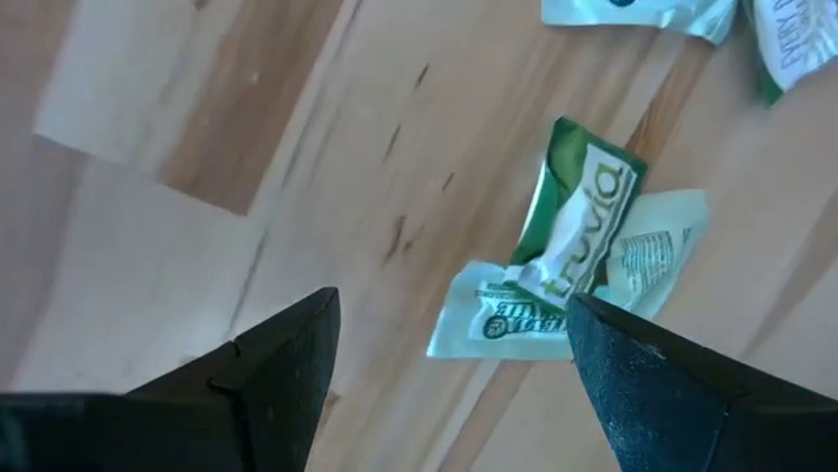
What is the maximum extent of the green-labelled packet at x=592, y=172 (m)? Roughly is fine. 0.05 m
